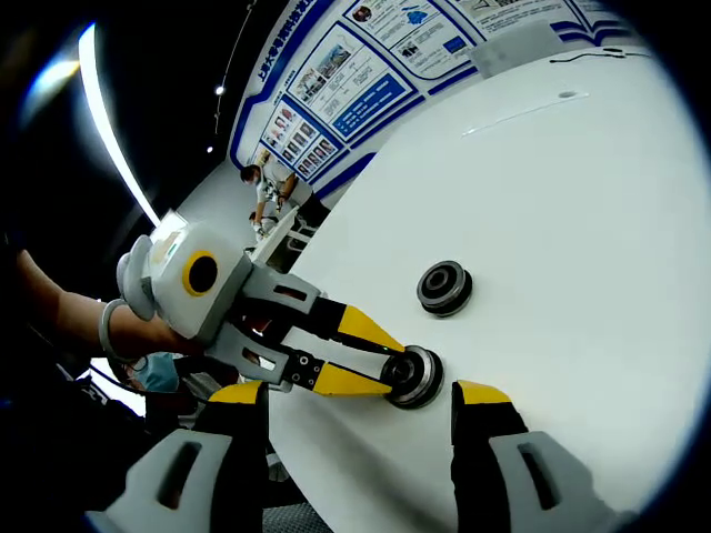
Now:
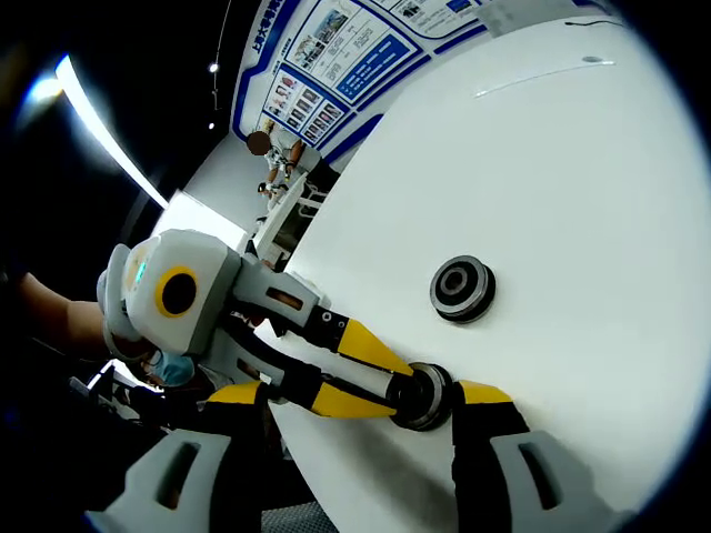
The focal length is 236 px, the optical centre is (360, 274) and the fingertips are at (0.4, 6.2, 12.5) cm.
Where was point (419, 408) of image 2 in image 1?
[411, 384]
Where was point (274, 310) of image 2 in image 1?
[282, 303]
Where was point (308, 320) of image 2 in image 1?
[311, 308]
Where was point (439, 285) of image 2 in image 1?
[425, 284]
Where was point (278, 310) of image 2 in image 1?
[285, 302]
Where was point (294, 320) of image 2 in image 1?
[300, 309]
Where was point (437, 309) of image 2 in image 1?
[422, 303]
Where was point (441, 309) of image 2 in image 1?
[425, 302]
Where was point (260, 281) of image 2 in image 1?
[268, 280]
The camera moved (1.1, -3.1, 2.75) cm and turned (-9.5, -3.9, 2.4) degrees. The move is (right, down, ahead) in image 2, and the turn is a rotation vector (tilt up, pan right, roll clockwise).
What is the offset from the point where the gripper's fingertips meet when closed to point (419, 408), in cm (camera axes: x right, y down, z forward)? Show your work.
Same point in image 1: (411, 384)
Lens distortion: too large to triangulate
Estimated depth ≈ 11.1 cm
Right of the camera ≈ 3.3 cm
Down from the camera ≈ 7.3 cm
Offset = (right, down, depth) - fingertips = (3.3, 7.3, 11.1) - (0.4, 6.2, 12.5) = (2.9, 1.1, -1.4) cm
If I closed now, would that point be between the fingertips? maybe
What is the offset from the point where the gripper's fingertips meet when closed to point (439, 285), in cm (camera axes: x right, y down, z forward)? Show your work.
Same point in image 1: (425, 284)
Lens distortion: small
Without the rotation = (425, 284) rotated by (9.5, 3.9, -2.4) degrees = (443, 241)
Shift in y = 241 - 285 = -44 px
Pixels from centre = 241 - 274 = -33 px
Depth = (focal length · move down - pixels from centre · move ahead) / shift = (236 · (-3.1) - (-33) · 2.75) / (-44) = (-731.6 - (-90.75)) / (-44) = -640.85 / (-44) = 14.6 cm
Right of the camera ≈ 5.1 cm
Down from the camera ≈ 0.7 cm
Offset = (right, down, depth) - fingertips = (5.1, 0.7, 14.6) - (0.4, 6.2, 12.5) = (4.7, -5.5, 2.1) cm
If I closed now, would that point be between the fingertips? no
